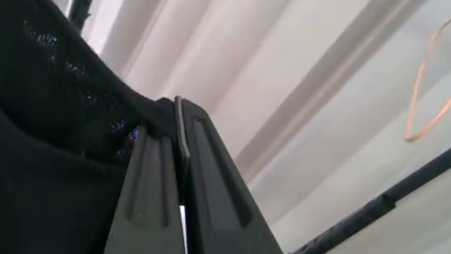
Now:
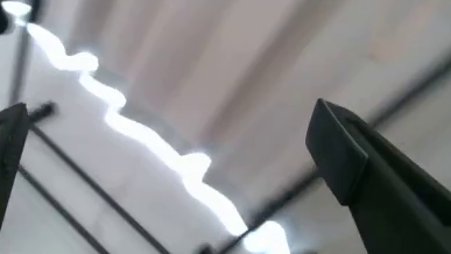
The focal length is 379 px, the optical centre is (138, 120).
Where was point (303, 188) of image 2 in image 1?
[325, 247]
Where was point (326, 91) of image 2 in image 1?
[352, 144]
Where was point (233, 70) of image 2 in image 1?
[258, 116]
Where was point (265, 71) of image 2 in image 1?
[290, 119]
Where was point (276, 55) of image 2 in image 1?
[302, 104]
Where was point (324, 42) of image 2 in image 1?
[351, 95]
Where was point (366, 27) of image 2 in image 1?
[395, 84]
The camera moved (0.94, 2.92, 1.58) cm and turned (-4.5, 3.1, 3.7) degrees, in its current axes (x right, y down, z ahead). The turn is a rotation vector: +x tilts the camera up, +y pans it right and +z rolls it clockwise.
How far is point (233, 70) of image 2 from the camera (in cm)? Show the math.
Same point in image 1: (258, 116)
Lens distortion: small
Without the rotation = (258, 116) rotated by (4.5, -3.1, -3.7) degrees = (235, 79)
Parallax in y = 79 - 70 = 9 px, too small to triangulate
Estimated depth ≈ 121.2 cm
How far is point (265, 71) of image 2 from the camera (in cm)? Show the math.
Same point in image 1: (290, 119)
Lens distortion: small
Without the rotation = (290, 119) rotated by (4.5, -3.1, -3.7) degrees = (266, 80)
Parallax in y = 80 - 71 = 9 px, too small to triangulate
Estimated depth ≈ 115.3 cm
